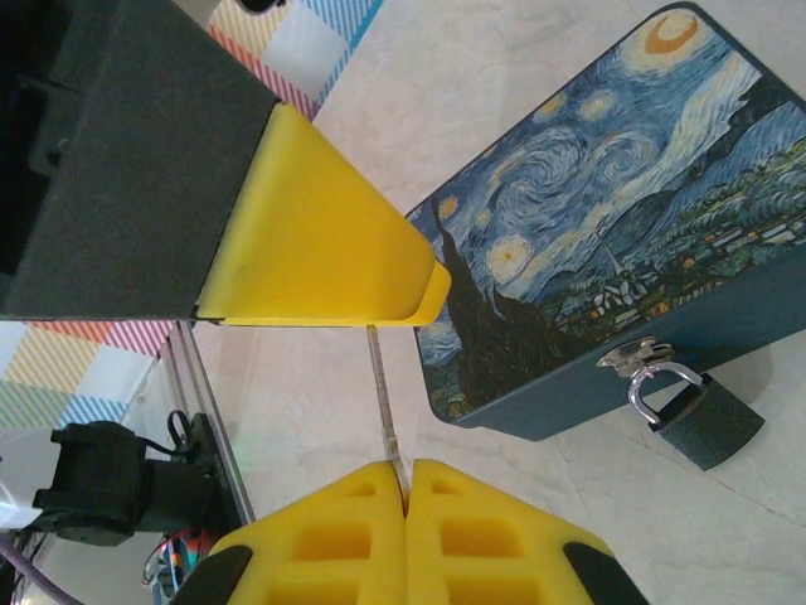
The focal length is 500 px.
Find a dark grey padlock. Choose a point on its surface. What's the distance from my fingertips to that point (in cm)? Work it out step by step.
Where the fingertips would meet: pixel (405, 490), depth ≈ 9.3 cm
Dark grey padlock: pixel (707, 422), depth ≈ 19.3 cm
Ahead = object depth − fingertip depth = 19.3 − 9.3 = 10.0 cm
Right of the fingertips ≈ 12.0 cm
Down from the fingertips ≈ 1.2 cm
Total distance = √(ahead² + right² + down²) = √(10.0² + 12.0² + 1.2²) = 15.7 cm
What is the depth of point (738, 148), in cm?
16.8
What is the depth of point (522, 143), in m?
0.241
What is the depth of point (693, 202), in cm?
17.3
